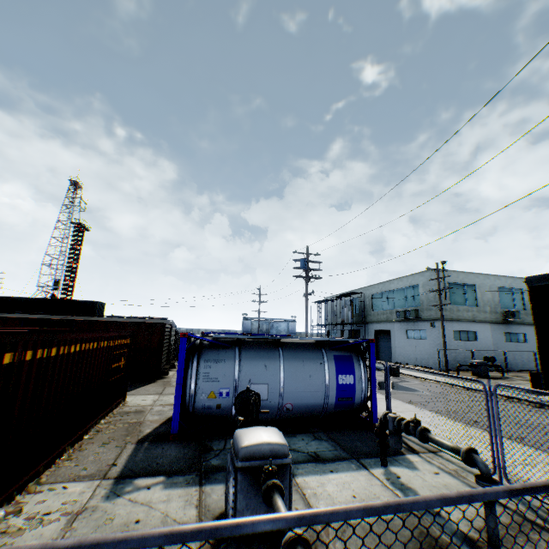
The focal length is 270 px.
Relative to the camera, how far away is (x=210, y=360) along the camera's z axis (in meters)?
8.81

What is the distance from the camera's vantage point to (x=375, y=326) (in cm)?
3669

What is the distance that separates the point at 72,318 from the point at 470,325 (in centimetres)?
3409

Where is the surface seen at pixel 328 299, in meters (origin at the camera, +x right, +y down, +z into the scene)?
(9.27, 4.31, 46.72)

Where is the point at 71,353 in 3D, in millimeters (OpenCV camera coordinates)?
(-4986, 1950, 6746)

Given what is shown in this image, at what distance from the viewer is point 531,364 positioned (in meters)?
28.7

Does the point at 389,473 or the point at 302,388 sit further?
the point at 302,388

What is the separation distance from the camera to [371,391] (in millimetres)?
9805

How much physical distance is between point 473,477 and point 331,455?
3220 millimetres

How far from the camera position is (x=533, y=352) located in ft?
88.1

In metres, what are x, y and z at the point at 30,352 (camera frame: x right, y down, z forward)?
(-4.56, 1.45, 5.12)

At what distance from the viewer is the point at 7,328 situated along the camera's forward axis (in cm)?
795

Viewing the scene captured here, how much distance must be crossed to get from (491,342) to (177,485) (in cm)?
3300

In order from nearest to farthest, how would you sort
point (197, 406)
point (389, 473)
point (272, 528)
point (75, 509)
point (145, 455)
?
point (272, 528) → point (75, 509) → point (389, 473) → point (145, 455) → point (197, 406)

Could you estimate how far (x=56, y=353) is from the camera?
6.07 metres

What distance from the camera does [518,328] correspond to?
29.2 meters

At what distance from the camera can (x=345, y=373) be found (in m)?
9.73

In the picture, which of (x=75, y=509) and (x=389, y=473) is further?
(x=389, y=473)

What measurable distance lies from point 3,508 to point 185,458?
327 centimetres

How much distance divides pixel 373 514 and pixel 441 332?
3004 cm

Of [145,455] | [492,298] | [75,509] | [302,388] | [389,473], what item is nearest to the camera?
[75,509]

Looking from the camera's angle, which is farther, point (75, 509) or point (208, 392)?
point (208, 392)

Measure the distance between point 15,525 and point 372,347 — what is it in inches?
383
